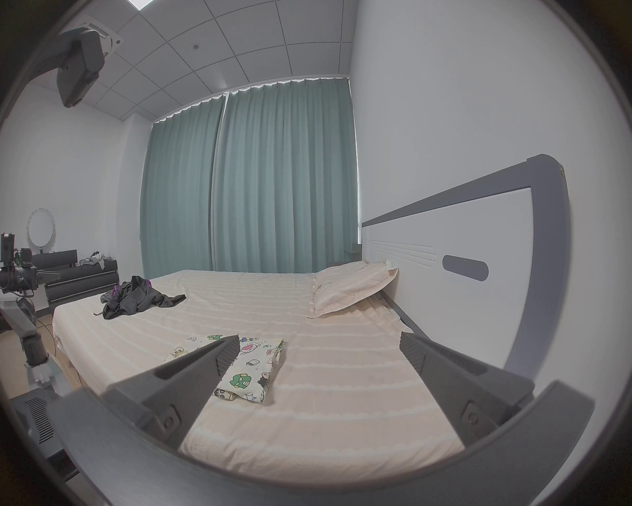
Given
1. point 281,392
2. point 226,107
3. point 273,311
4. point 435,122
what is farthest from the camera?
point 226,107

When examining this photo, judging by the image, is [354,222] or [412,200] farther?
[354,222]

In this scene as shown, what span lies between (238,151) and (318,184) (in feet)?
3.578

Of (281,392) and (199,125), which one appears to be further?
(199,125)

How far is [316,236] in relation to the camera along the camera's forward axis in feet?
6.185

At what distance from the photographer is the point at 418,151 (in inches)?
19.08

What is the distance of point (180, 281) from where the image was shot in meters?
1.206

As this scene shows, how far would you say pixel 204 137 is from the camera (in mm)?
1785

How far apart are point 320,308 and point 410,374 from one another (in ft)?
1.484

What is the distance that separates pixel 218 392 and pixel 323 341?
0.343 metres

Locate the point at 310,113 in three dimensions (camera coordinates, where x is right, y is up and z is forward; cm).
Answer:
(-6.0, 170.0, 171.5)

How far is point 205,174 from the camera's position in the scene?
1831 mm

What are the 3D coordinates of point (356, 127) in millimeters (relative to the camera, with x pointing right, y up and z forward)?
(453, 1395, 1604)

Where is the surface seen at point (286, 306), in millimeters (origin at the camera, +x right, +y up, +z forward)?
(-145, -258, 810)

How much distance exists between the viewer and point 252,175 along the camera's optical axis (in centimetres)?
181.6

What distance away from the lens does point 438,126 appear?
1.138 feet

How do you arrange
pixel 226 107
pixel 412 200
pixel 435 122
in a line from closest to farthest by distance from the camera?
pixel 435 122 → pixel 412 200 → pixel 226 107

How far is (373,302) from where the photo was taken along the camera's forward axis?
2.613ft

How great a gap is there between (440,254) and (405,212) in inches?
11.22

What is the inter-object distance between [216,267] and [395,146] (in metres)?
2.142

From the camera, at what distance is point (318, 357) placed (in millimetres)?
437

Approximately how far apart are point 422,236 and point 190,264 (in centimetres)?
248.3

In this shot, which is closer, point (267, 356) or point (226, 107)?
point (267, 356)
